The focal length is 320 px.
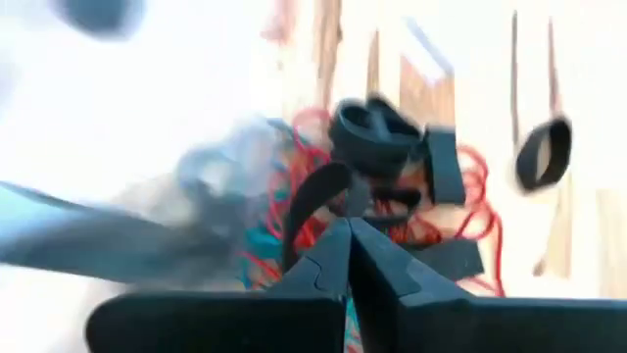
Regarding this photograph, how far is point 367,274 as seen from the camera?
7.7 cm

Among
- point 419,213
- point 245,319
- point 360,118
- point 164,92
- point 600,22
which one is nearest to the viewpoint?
point 245,319

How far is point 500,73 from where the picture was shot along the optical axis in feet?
0.832

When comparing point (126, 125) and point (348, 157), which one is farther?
point (126, 125)

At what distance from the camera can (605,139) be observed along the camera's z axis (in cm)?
24.0

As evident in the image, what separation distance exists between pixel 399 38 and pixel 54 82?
269 mm

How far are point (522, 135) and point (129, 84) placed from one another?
11.79 inches

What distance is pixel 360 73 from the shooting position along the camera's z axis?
24.9cm

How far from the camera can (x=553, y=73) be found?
0.255 metres

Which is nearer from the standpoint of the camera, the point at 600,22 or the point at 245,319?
the point at 245,319

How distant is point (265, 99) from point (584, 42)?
0.890 ft

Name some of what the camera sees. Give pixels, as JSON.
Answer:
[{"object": "wide black band", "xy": [313, 191]}]

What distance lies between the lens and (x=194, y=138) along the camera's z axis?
0.746ft

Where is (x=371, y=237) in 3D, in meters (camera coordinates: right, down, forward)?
(0.015, 0.016, 0.087)

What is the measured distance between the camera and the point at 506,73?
25.4 centimetres

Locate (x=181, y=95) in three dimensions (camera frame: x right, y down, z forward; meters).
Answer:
(-0.101, -0.063, 0.237)

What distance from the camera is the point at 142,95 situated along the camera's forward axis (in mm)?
236

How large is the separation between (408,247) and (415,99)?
11.7cm
